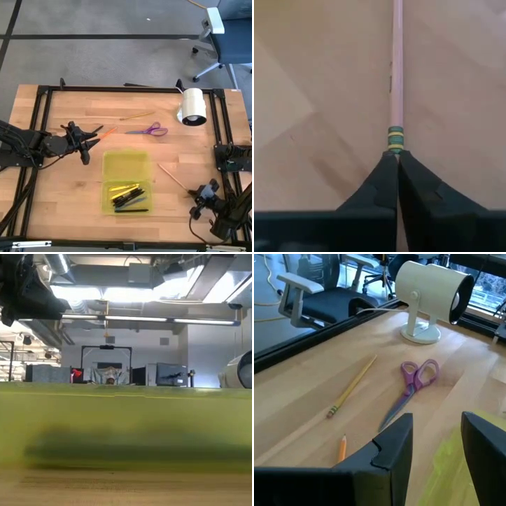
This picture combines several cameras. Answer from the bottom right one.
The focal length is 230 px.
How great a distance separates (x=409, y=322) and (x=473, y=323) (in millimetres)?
235

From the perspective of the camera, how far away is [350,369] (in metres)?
0.446

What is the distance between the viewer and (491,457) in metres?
0.067

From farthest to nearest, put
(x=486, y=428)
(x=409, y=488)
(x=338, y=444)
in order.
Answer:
(x=338, y=444) → (x=409, y=488) → (x=486, y=428)

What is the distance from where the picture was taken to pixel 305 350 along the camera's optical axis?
0.485 metres

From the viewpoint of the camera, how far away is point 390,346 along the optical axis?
52.8cm

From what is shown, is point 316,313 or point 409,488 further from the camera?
point 316,313

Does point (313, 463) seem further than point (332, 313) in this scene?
No

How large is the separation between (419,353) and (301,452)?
0.327m

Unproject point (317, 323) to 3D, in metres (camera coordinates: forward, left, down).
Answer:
(1.664, 0.433, -0.395)

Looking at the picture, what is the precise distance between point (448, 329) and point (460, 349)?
104 mm

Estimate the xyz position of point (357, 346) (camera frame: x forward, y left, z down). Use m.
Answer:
(0.515, 0.049, -0.074)

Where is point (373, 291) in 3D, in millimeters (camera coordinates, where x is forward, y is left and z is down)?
(3166, 82, -1218)

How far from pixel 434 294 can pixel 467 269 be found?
636mm

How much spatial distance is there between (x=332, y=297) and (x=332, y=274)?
0.263 m

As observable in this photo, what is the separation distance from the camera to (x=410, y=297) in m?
0.491

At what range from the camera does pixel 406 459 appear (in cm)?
8.3

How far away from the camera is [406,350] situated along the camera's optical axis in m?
0.518

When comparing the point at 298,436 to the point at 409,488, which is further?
the point at 298,436

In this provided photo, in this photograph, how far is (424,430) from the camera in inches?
13.43

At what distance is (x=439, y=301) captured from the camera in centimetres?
46.1

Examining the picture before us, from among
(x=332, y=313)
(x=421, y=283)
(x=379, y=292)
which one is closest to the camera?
(x=421, y=283)

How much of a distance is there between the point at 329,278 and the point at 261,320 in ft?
3.684
